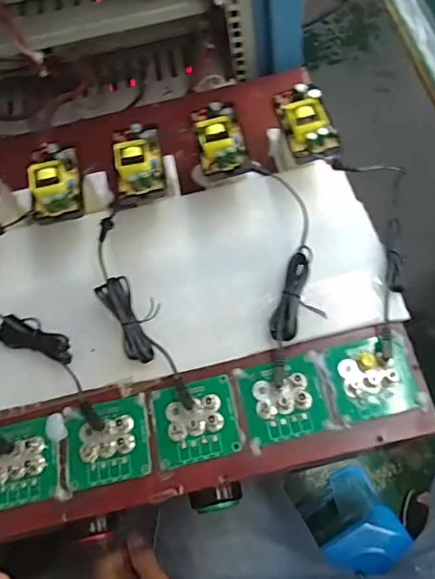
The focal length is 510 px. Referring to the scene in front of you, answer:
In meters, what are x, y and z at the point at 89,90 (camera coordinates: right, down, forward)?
(-0.168, -0.262, 0.652)

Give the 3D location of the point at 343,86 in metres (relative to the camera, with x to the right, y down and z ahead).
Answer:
(0.383, -0.619, 1.470)

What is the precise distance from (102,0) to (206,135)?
0.25 meters

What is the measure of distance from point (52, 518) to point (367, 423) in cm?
25.5

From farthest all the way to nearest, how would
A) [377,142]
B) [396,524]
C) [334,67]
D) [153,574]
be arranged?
[334,67] → [377,142] → [396,524] → [153,574]

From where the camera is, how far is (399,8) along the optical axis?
57.4 centimetres

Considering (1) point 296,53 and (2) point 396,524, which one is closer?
(1) point 296,53

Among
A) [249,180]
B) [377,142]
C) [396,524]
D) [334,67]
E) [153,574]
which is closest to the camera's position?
[249,180]

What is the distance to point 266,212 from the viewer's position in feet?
1.54

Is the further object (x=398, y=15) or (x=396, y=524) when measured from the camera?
(x=396, y=524)

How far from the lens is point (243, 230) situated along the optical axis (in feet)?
1.54

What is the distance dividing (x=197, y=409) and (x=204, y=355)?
0.04m

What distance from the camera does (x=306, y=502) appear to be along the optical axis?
103.9 centimetres

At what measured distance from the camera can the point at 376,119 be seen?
139.2 centimetres

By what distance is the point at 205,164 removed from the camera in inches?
16.45

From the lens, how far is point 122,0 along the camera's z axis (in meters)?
0.53

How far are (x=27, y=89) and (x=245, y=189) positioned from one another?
0.36 m

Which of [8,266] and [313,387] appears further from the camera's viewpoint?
[8,266]

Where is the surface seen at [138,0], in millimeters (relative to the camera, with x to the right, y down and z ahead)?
(-86, -316, 527)

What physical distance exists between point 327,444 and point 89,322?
0.751 feet

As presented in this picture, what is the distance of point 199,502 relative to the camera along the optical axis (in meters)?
0.45

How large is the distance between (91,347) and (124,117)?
0.27m

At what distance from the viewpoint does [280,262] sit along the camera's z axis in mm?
453
